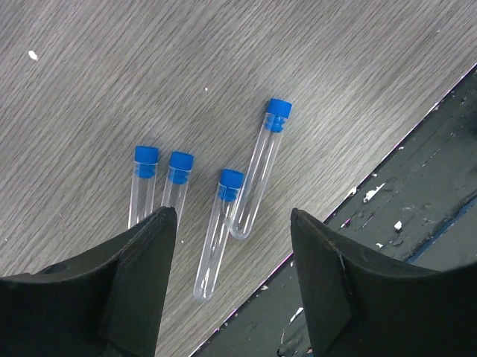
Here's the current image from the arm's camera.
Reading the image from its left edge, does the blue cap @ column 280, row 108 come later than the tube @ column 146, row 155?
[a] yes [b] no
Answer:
a
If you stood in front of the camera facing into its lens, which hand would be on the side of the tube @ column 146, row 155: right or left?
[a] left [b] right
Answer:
b
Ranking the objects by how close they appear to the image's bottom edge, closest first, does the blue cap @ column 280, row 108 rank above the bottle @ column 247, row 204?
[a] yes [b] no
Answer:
b
